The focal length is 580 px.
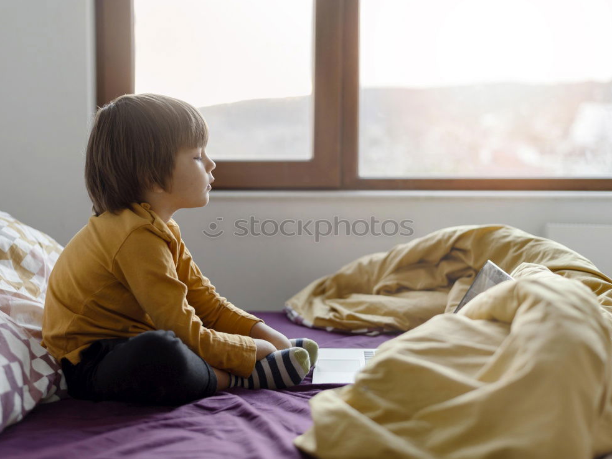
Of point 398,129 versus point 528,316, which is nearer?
point 528,316

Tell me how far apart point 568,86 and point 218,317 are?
1542mm

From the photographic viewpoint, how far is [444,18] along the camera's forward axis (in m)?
2.01

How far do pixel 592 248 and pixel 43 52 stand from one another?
1.89 m

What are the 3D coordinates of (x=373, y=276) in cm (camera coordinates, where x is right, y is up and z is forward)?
(20, -14, 170)

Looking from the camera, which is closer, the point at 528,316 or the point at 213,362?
the point at 528,316

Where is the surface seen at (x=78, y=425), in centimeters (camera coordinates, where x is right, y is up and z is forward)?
(-34, -30, 87)

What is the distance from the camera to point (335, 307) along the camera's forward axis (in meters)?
1.57

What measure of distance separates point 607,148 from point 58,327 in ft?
6.26

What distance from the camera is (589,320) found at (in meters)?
0.70

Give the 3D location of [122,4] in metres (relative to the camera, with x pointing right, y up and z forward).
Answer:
(-0.61, 0.75, 1.92)

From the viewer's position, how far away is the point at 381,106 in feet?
6.75

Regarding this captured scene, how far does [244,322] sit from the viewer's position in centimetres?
127

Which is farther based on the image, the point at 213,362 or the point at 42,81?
the point at 42,81

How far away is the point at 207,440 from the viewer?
0.80m

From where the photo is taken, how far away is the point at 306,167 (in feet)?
6.55

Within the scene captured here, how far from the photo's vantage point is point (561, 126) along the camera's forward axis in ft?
6.85

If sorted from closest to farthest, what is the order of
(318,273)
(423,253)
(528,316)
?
(528,316) → (423,253) → (318,273)

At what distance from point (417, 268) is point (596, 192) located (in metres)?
0.80

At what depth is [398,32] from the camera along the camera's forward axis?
201cm

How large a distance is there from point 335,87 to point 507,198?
2.26 ft

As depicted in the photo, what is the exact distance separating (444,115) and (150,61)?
104 cm

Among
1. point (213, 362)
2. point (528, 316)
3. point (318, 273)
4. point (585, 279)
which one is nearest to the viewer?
point (528, 316)
